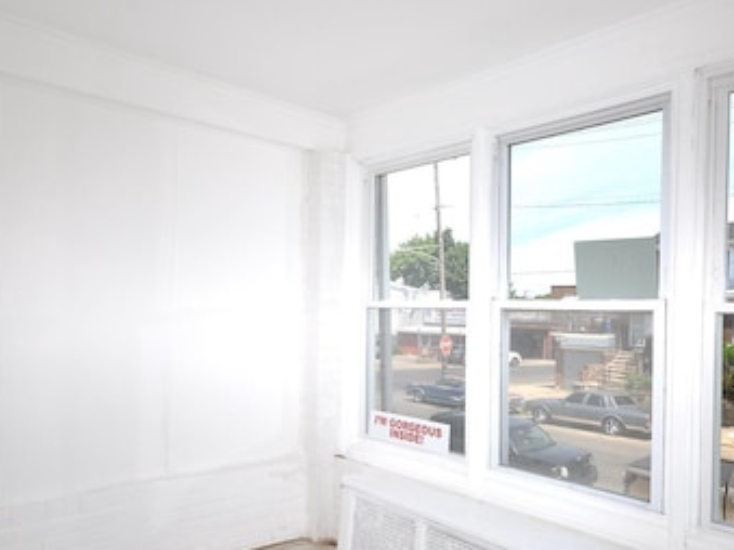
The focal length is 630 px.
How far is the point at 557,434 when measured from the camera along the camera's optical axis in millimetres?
3078

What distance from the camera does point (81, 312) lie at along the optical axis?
338 cm

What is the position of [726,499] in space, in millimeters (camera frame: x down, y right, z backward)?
(908, 1457, -2399)

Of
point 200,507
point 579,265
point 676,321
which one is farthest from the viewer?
point 200,507

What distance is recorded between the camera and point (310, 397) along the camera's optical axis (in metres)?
4.24

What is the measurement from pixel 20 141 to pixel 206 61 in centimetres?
101

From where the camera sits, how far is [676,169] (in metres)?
2.60

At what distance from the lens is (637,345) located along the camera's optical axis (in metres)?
2.78

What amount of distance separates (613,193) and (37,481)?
3.18 meters

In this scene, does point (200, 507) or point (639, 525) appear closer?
point (639, 525)

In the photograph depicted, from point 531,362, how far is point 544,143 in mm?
1143

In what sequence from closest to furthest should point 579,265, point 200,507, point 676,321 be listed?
point 676,321 → point 579,265 → point 200,507

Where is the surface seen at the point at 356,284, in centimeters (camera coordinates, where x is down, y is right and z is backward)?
(8, -6, -425)

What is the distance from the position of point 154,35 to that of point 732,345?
3.00 metres

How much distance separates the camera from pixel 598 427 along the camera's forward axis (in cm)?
289

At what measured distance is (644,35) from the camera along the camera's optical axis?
2.76 meters

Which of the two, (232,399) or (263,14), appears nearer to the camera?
(263,14)

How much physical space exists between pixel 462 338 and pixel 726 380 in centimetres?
152

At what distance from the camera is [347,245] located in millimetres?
4288

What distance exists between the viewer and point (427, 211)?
3.93m

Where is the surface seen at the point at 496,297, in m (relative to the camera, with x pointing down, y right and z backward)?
(0.13, 0.72, -3.38)

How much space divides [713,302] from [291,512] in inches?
115

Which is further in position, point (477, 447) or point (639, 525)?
point (477, 447)
